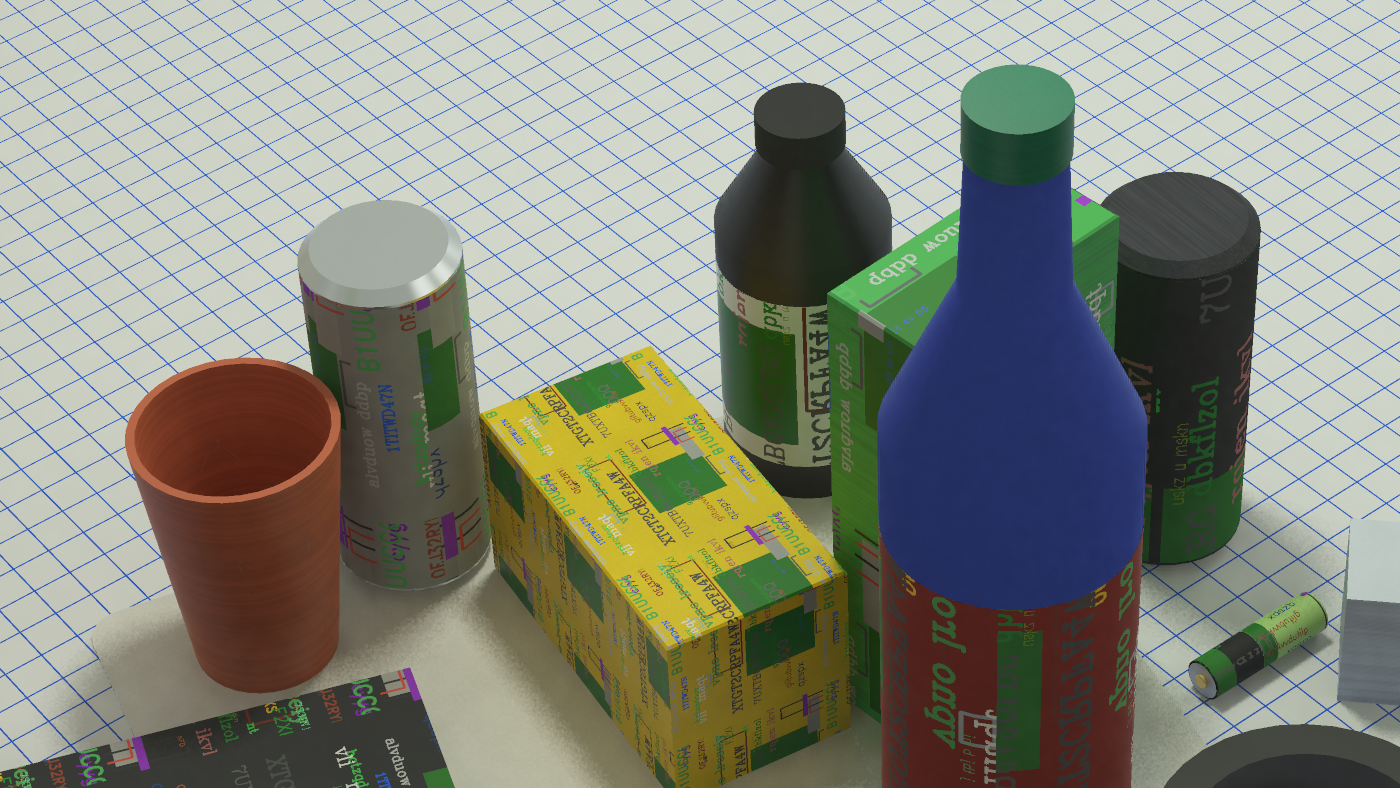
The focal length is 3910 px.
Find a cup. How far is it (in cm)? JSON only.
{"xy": [252, 544], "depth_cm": 123.8}
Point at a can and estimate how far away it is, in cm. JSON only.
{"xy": [1188, 351], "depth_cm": 125.3}
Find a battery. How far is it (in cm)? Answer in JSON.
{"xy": [1258, 645], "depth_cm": 127.4}
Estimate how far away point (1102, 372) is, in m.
1.074
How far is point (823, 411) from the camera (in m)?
1.326
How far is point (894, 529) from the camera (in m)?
1.105
